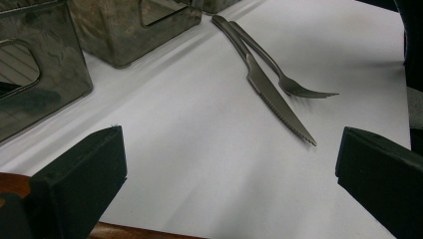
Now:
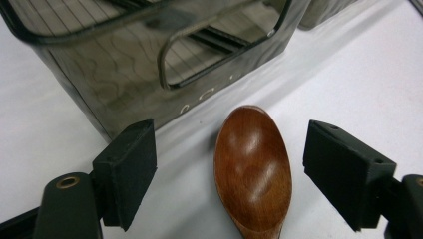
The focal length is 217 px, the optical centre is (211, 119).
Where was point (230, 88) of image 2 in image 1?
[22, 136]
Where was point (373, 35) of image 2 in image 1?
[185, 63]
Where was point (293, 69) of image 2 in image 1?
[99, 105]
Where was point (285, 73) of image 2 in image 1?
[90, 110]
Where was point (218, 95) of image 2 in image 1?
[5, 146]
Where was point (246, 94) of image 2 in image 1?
[40, 138]
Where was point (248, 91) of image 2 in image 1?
[43, 135]
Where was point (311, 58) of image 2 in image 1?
[120, 92]
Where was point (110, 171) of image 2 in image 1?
on the gripper
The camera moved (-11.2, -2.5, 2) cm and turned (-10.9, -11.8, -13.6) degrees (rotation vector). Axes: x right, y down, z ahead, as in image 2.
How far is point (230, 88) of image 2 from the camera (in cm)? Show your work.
Match in image 1: (22, 136)
Lens distortion: small
Without the rotation = (22, 136) rotated by (10.9, 11.8, 13.6) degrees = (92, 60)
Parallax in x = 92 - 230 = -138 px
Pixels from centre = 92 - 211 = -119 px
Depth = (focal length × move right - pixels from centre × move ahead) / parallax = (217 × (-11.2) - (-119) × 2) / (-138) = (-2430.4 - (-238)) / (-138) = -2192.4 / (-138) = 15.9 cm
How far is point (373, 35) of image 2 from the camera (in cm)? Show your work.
Match in image 1: (185, 63)
Lens distortion: small
Without the rotation = (185, 63) rotated by (10.9, 11.8, 13.6) degrees = (249, 17)
Parallax in x = 249 - 373 = -124 px
Pixels from centre = 249 - 211 = 38 px
Depth = (focal length × move right - pixels from centre × move ahead) / parallax = (217 × (-11.2) - 38 × 2) / (-124) = (-2430.4 - 76) / (-124) = -2506.4 / (-124) = 20.2 cm
